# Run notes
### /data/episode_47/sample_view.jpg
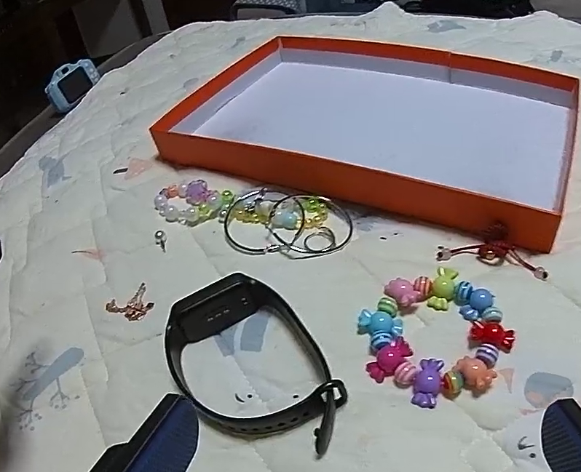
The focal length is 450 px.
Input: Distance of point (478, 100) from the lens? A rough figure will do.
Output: Depth: 34 centimetres.
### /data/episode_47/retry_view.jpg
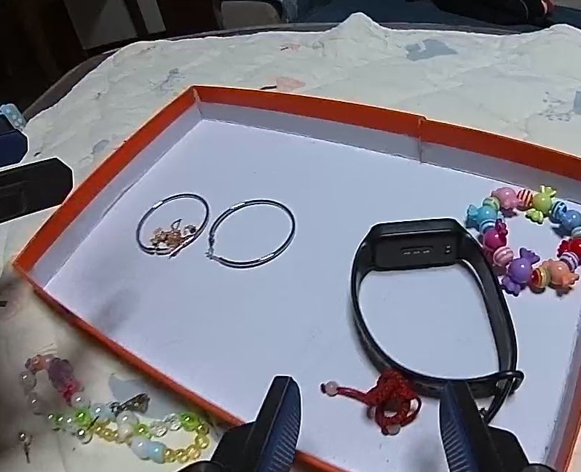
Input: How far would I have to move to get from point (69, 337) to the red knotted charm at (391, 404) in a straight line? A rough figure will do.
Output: Best guess: 18 centimetres.
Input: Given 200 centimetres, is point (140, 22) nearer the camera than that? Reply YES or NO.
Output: NO
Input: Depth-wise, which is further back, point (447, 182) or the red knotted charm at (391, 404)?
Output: Point (447, 182) is farther.
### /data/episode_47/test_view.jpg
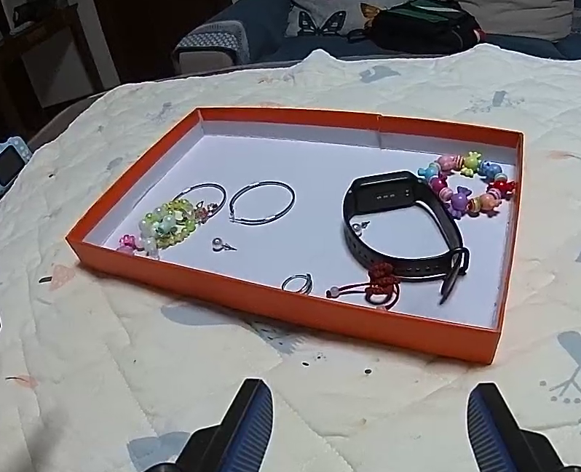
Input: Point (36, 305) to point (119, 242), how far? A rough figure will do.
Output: My estimate is 9 centimetres.
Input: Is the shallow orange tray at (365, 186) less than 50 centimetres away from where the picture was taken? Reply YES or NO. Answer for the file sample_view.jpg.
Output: YES
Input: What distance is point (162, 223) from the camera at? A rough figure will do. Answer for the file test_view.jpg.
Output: 33 centimetres from the camera.
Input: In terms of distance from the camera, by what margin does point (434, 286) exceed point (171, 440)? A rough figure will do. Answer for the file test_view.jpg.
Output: My estimate is 4 centimetres.
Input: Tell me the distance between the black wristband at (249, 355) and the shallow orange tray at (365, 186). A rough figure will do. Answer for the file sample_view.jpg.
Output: roughly 12 centimetres
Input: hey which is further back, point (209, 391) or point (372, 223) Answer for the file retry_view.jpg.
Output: Probably point (372, 223).
